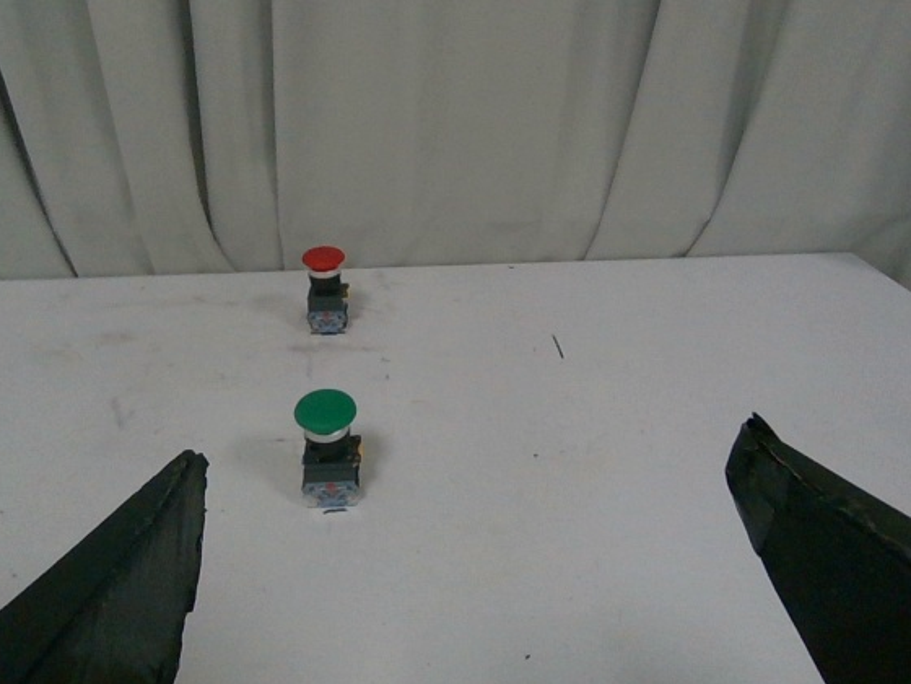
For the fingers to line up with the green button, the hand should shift 0.051 metres left.
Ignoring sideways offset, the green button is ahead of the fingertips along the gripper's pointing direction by 0.238 metres.
